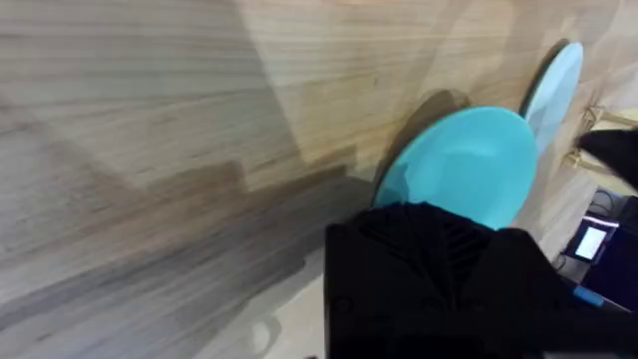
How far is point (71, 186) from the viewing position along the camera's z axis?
0.094 meters

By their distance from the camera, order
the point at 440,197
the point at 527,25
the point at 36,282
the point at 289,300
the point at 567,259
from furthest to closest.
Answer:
the point at 567,259 > the point at 527,25 > the point at 440,197 > the point at 289,300 > the point at 36,282

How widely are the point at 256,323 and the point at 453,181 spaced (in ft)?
0.432

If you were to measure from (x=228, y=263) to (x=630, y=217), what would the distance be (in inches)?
106.62

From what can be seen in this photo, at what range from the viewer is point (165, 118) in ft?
0.340

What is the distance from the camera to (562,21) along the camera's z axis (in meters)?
0.290

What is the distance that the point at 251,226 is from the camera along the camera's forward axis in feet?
0.472

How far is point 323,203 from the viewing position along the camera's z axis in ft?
0.560

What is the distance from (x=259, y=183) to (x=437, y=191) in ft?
0.376

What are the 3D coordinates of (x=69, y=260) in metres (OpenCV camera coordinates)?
(-0.069, 0.022, 0.101)

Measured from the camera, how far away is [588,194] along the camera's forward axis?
2.878ft

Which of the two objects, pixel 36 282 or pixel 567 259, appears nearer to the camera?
pixel 36 282

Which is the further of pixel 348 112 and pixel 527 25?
pixel 527 25

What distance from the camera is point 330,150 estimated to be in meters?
0.158

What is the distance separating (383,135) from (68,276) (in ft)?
0.459

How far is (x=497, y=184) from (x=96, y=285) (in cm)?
20.9

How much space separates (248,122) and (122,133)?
1.57 inches

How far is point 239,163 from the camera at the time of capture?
0.128 m

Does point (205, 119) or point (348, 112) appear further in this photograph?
point (348, 112)

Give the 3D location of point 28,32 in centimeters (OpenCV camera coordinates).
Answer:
(-6.1, -3.2, 7.7)

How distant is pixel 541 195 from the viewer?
1.657 ft

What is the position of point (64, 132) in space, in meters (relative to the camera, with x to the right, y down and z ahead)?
(-0.061, -0.012, 0.088)

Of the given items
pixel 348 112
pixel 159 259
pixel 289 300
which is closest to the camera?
pixel 159 259
